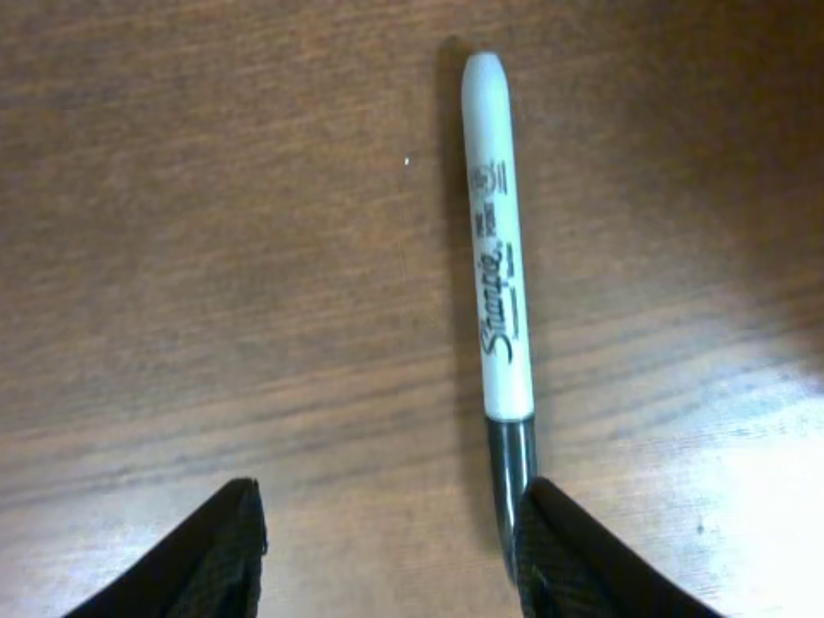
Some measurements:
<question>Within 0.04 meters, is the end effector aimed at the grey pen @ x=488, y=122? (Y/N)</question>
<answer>N</answer>
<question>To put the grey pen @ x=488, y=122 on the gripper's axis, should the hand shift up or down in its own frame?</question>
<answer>The gripper should go up.</answer>
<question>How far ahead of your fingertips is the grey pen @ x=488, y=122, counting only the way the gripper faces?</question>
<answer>It's 62 millimeters.</answer>
